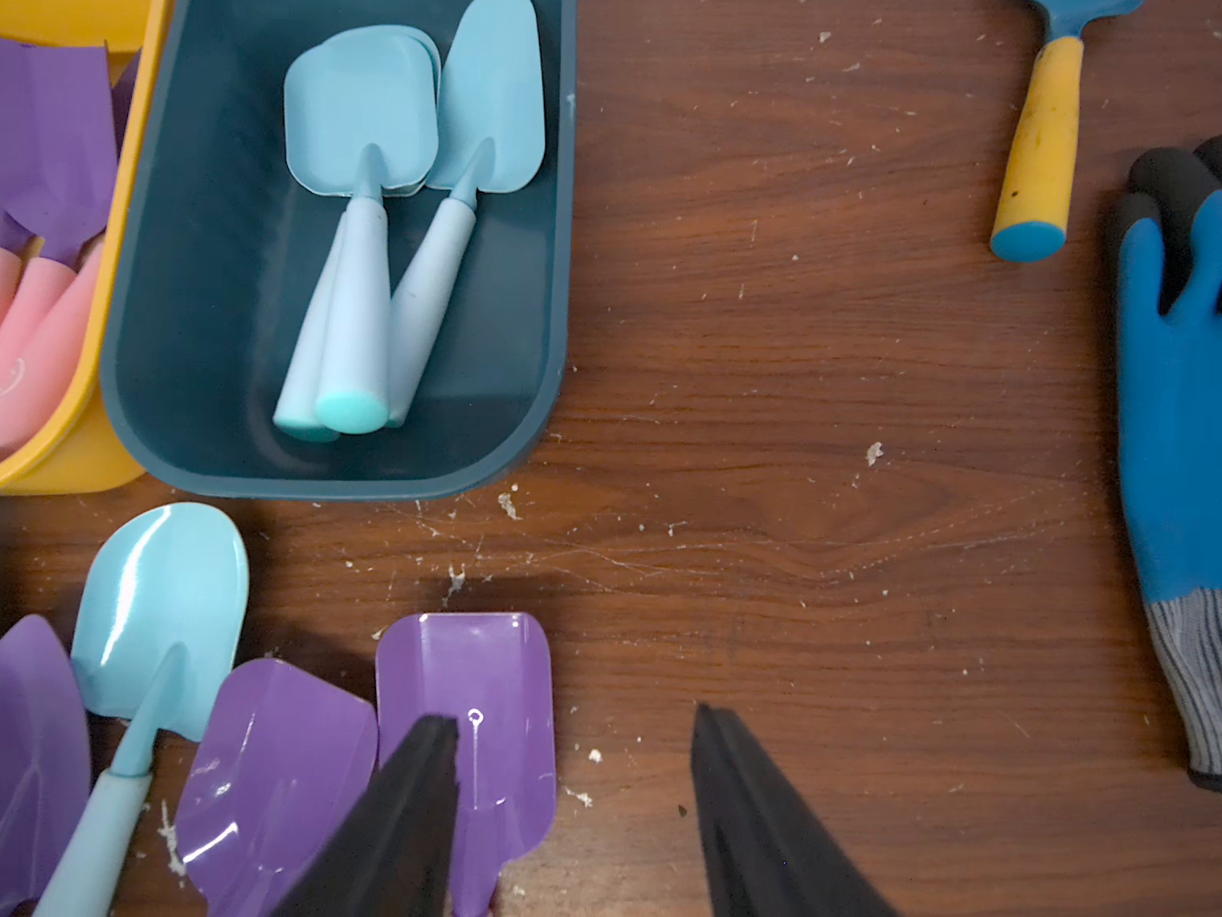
1. distance the purple blade seen at (459, 664) and the yellow handle seen at (1038, 182)
Give it in cm.
31.7 centimetres
2. Next: overall length of the yellow handle. Give it in cm.
11.2 centimetres
